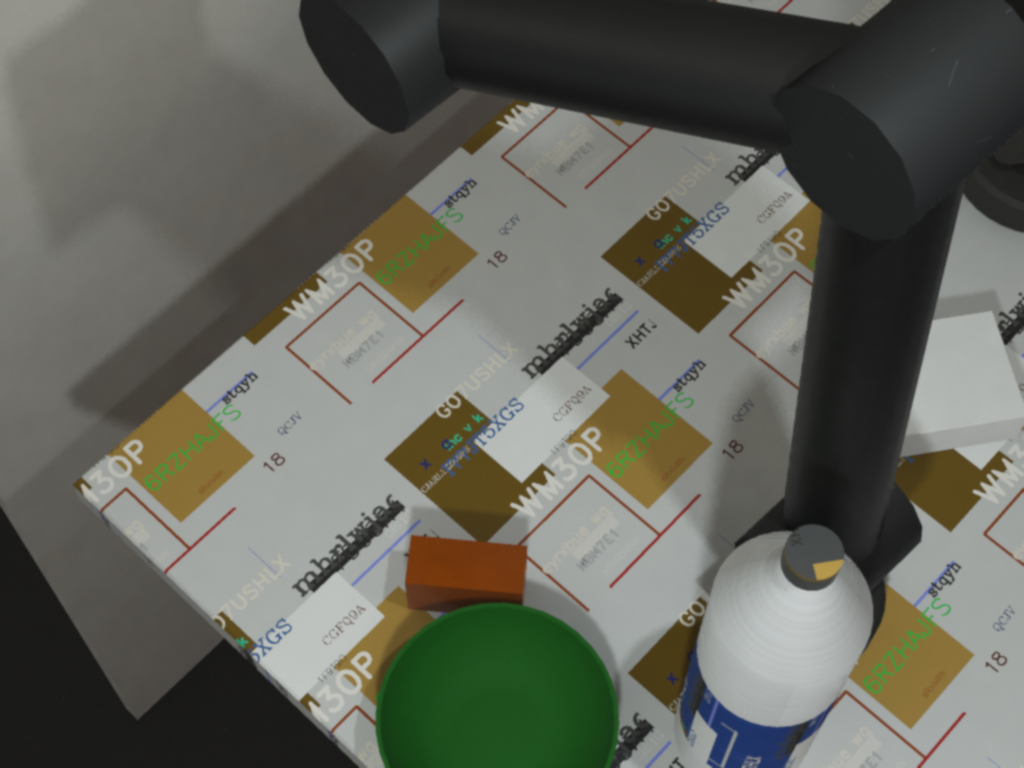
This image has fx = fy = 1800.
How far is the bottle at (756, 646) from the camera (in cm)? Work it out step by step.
Physical size ≈ 8.6 cm
Opposite edges: (700, 630), (849, 674)
Apparent size = √((849 - 700)² + (674 - 630)²) = 155 px
Distance from the camera = focal length · physical size / apparent size = 1800 · 8.6 / 155 = 99.9 cm
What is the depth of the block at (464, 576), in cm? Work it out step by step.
Physical size ≈ 7.9 cm
Opposite edges: (406, 571), (525, 582)
Apparent size = √((525 - 406)² + (582 - 571)²) = 120 px
Distance from the camera = focal length · physical size / apparent size = 1800 · 7.9 / 120 = 118.5 cm
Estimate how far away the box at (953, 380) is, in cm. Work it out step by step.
Physical size ≈ 9.3 cm
Opposite edges: (943, 318), (964, 446)
Apparent size = √((964 - 943)² + (446 - 318)²) = 130 px
Distance from the camera = focal length · physical size / apparent size = 1800 · 9.3 / 130 = 128.8 cm
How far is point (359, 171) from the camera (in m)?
1.673
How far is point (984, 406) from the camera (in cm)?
125.0
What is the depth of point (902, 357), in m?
0.887
